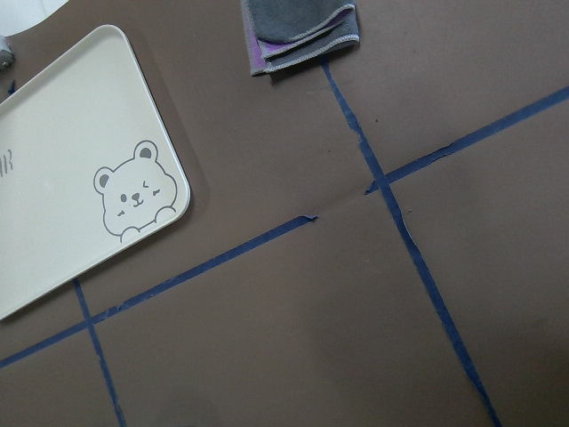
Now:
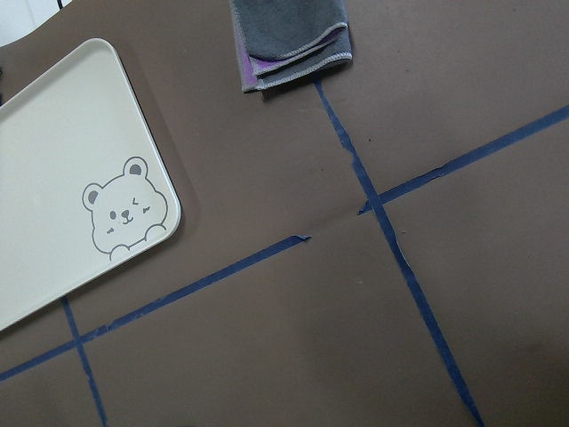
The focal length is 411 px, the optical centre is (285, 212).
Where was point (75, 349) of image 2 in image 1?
[86, 330]
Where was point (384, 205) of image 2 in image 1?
[391, 185]
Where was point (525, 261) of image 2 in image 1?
[531, 237]
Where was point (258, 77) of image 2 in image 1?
[266, 60]
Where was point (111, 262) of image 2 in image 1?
[122, 244]
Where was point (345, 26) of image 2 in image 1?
[352, 8]
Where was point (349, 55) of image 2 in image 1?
[357, 37]
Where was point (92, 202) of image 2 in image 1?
[103, 185]
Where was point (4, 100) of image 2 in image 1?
[17, 85]
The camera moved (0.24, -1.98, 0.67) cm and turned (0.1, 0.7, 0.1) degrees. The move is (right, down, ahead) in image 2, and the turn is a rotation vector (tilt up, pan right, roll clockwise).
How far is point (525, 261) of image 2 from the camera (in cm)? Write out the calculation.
Match in image 1: (531, 237)
Lens distortion: small
Without the rotation = (531, 237) rotated by (-0.1, -0.7, -0.1) degrees = (524, 237)
Parallax in y = 237 − 261 = -24 px
Pixels from centre = 237 − 212 = 25 px
Depth = (focal length × move down − pixels from centre × move ahead) / parallax = (411 × (-1.98) − 25 × 0.67) / (-24) = (-813.78 − 16.75) / (-24) = -830.53 / (-24) = 34.6 cm
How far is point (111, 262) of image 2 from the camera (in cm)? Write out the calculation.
Match in image 1: (122, 244)
Lens distortion: small
Without the rotation = (122, 244) rotated by (-0.1, -0.7, -0.1) degrees = (116, 245)
Parallax in y = 245 − 262 = -17 px
Pixels from centre = 245 − 212 = 33 px
Depth = (focal length × move down − pixels from centre × move ahead) / parallax = (411 × (-1.98) − 33 × 0.67) / (-17) = (-813.78 − 22.11) / (-17) = -835.89 / (-17) = 49.2 cm
